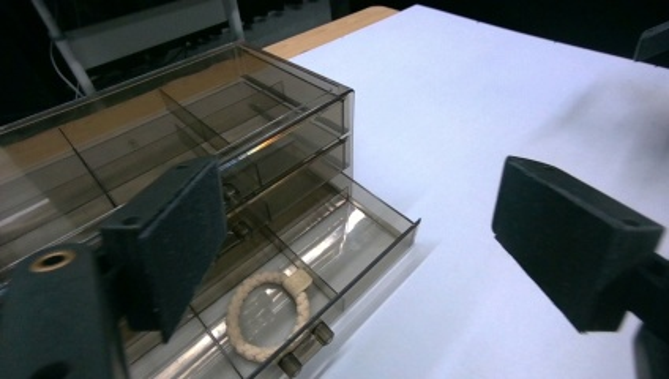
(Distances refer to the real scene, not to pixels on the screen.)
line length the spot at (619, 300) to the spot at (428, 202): 23 centimetres
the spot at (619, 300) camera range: 7 centimetres
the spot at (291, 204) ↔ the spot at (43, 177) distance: 16 centimetres
